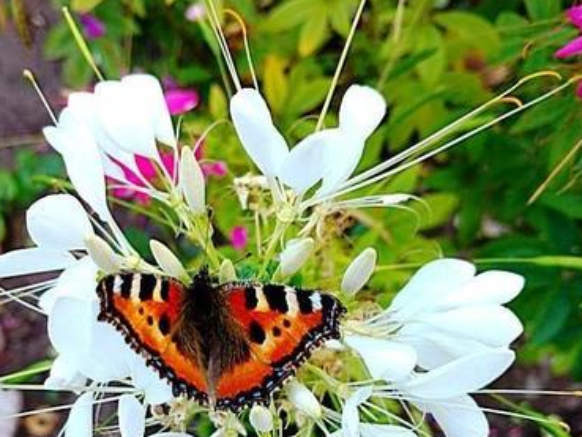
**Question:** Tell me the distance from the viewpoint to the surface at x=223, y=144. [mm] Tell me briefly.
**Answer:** 410 mm.

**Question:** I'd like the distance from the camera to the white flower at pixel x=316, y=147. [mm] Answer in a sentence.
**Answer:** It's about 274 mm away.

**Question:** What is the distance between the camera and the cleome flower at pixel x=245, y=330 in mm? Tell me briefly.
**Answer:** Looks like 274 mm.

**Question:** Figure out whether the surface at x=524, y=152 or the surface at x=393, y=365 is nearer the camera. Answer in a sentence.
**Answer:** It looks like the surface at x=393, y=365 is nearer.

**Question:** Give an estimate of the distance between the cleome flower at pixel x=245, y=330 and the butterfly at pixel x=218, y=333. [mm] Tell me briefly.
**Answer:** Roughly 5 mm in a straight line.

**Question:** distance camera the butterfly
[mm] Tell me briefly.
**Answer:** Roughly 275 mm.

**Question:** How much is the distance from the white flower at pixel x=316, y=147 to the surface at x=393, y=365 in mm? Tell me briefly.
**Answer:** Roughly 46 mm in a straight line.

